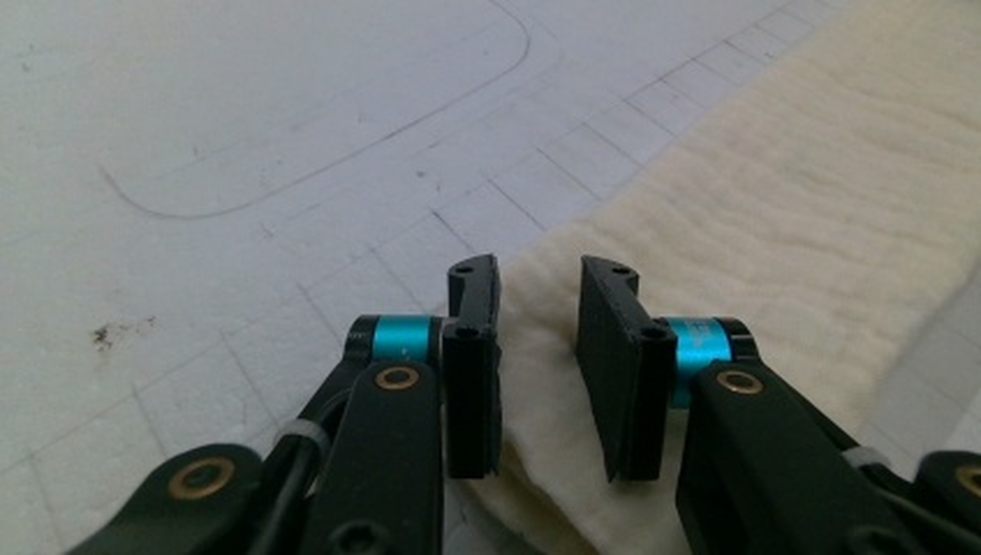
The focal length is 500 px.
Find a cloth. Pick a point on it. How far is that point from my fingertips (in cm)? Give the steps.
Where the fingertips would meet: at (533, 310), depth ≈ 11.4 cm
Cloth: at (794, 225), depth ≈ 13.1 cm
Forward = object depth - fingertip depth = 13.1 - 11.4 = 1.7 cm
Right of the fingertips ≈ 7.0 cm
Down from the fingertips ≈ -2.1 cm
Distance = √(forward² + right² + down²) = √(1.7² + 7.0² + (-2.1)²) = 7.5 cm
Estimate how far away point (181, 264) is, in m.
0.125
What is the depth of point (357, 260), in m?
0.128
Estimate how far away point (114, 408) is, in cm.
10.5
